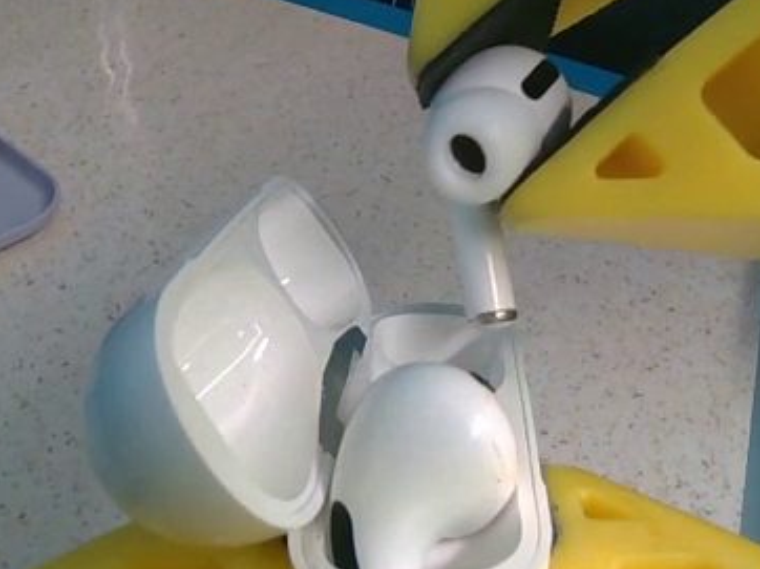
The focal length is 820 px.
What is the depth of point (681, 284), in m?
0.50
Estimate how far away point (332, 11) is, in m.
0.76
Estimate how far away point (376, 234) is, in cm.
50.1
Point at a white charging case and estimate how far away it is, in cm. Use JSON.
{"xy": [215, 395], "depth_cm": 6.2}
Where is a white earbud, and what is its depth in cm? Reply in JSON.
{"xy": [425, 467], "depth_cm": 6.3}
